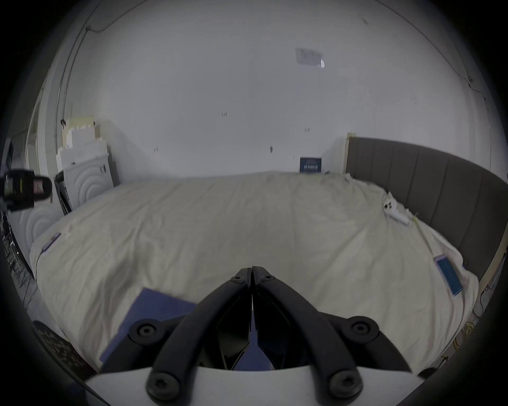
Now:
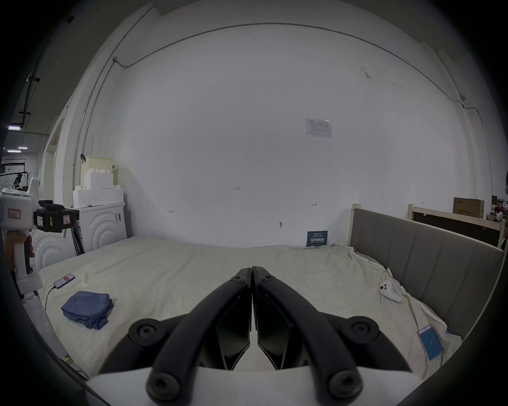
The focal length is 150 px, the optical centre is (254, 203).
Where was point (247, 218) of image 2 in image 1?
[235, 144]
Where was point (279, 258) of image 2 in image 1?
[270, 180]
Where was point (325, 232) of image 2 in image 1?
[319, 160]
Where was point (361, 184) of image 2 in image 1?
[356, 115]
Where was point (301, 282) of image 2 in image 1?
[295, 196]
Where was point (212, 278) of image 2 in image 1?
[197, 199]
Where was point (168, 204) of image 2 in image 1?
[152, 142]
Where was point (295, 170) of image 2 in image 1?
[285, 93]
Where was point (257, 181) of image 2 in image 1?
[245, 105]
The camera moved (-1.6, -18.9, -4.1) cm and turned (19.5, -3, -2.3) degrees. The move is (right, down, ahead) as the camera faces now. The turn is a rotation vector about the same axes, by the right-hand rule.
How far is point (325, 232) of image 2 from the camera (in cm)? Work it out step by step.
In image 1: (319, 160)
Lens distortion: too large to triangulate
Estimated depth ~ 115.0 cm
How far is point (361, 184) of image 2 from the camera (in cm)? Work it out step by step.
In image 1: (356, 115)
Lens distortion: too large to triangulate
Estimated depth ~ 108.8 cm
